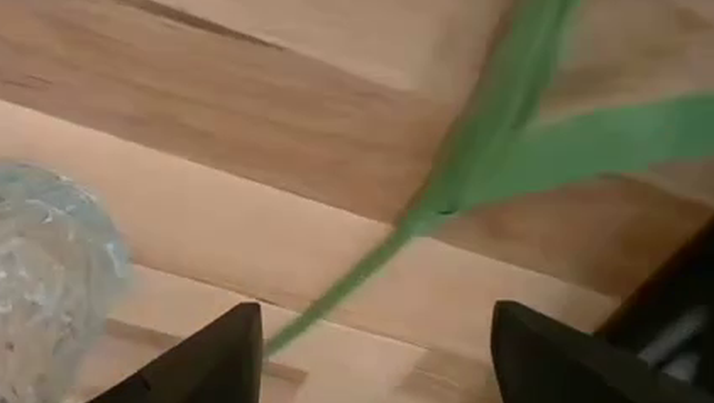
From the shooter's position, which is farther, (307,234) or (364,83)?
(307,234)

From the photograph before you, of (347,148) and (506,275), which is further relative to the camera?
(506,275)

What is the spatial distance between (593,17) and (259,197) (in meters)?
0.107

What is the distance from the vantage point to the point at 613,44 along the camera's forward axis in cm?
14.2

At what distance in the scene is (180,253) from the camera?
197 mm

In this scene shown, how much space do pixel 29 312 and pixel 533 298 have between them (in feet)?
0.538

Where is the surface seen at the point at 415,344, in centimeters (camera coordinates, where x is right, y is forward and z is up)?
(2.4, 22.4, -5.9)

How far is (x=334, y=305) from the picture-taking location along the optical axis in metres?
0.210

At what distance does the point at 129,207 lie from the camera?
0.603 ft

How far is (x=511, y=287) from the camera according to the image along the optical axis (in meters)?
0.199

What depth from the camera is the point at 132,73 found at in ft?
0.502

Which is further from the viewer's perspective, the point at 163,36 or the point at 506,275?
the point at 506,275

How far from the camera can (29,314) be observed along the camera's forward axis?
0.472ft

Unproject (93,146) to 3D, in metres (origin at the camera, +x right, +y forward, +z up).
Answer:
(-0.082, 0.169, 0.017)

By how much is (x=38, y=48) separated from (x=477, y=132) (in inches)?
4.87

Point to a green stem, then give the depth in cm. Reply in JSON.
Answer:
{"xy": [493, 127], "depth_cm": 15.5}

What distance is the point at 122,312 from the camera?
218 mm
